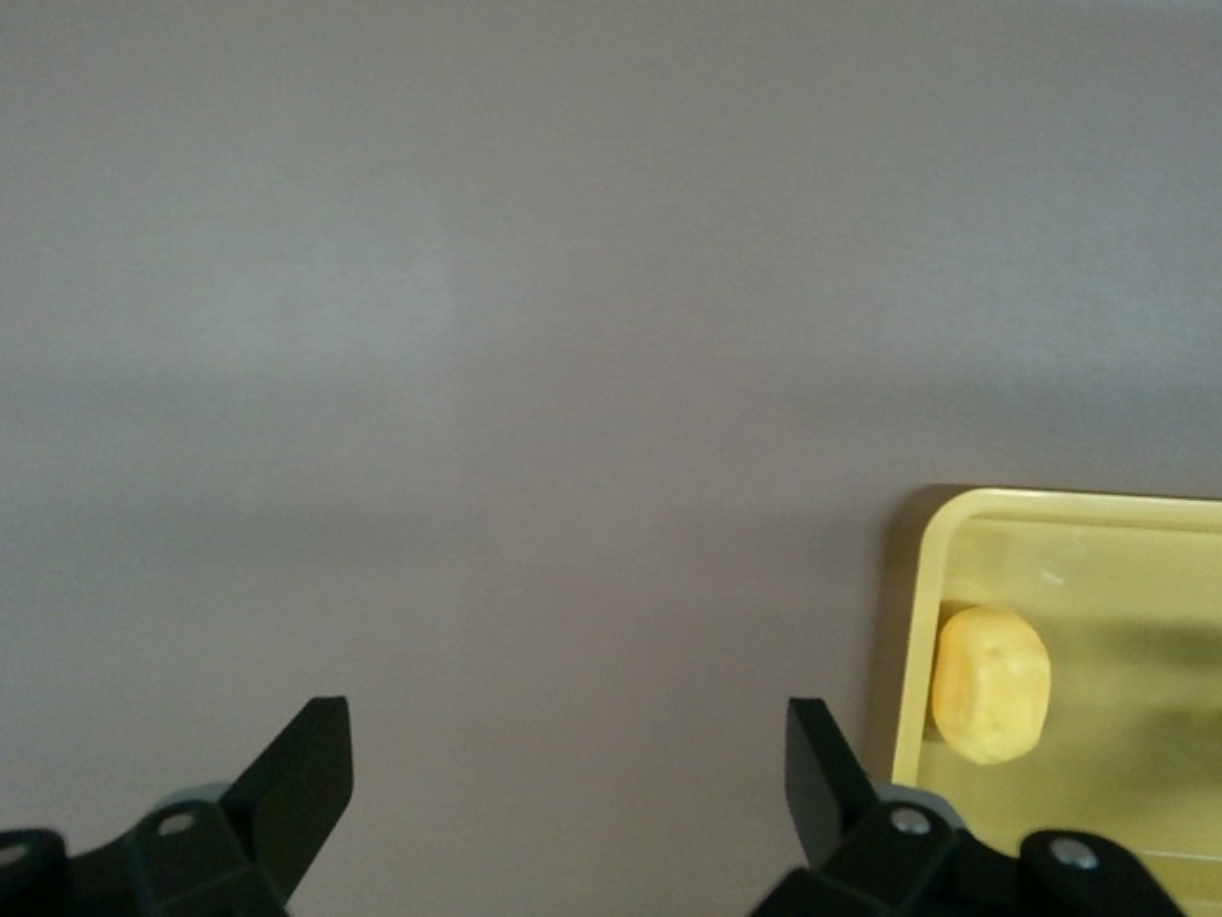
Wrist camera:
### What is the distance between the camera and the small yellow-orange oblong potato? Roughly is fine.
42 cm

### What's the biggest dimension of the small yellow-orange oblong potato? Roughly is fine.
9 cm

